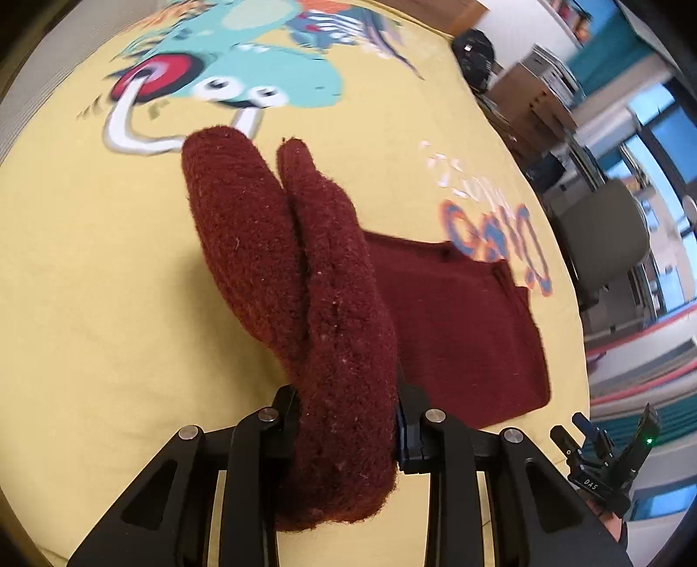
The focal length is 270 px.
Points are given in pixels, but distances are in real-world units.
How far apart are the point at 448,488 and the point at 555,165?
6.921ft

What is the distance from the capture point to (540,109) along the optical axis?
3.524ft

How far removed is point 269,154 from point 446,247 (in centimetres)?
28.0

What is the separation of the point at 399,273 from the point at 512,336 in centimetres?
23.5

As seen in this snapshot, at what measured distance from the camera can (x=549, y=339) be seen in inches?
19.40

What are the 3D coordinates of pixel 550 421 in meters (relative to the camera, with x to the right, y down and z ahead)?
(0.435, 0.275, 0.419)

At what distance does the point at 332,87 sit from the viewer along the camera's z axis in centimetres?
43.3

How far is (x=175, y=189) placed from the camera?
234 mm

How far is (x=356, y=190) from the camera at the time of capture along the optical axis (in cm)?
34.7

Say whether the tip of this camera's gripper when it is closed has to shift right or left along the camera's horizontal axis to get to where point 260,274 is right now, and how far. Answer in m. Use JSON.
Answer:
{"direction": "left", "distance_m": 0.032}

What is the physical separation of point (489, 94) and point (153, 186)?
2.152 meters

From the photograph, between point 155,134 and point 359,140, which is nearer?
point 155,134

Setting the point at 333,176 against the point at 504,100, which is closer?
the point at 333,176

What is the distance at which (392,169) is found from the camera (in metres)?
0.404

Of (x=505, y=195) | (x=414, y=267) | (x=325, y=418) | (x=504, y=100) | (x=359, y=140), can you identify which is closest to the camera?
(x=325, y=418)

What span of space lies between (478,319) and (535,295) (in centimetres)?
29.3

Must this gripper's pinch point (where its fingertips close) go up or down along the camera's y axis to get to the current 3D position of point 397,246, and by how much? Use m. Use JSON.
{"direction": "up", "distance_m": 0.097}

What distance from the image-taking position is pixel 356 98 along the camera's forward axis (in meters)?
0.452

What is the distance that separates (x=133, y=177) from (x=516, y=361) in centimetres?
59.5

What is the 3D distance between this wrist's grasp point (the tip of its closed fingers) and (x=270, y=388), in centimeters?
13.2

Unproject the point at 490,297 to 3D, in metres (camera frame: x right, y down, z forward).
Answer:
(0.219, 0.003, 0.385)

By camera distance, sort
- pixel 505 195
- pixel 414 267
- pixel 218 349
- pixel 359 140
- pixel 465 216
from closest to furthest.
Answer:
pixel 218 349 < pixel 414 267 < pixel 359 140 < pixel 465 216 < pixel 505 195

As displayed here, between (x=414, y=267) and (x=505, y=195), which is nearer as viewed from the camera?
(x=414, y=267)

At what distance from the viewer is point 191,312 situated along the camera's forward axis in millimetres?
214

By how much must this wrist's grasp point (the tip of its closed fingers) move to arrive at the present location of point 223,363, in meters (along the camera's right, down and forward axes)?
(-0.113, 0.026, 0.085)

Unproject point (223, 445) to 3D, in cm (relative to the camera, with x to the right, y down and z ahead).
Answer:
(-3.8, 4.4, 6.4)

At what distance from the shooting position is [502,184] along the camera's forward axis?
65.2cm
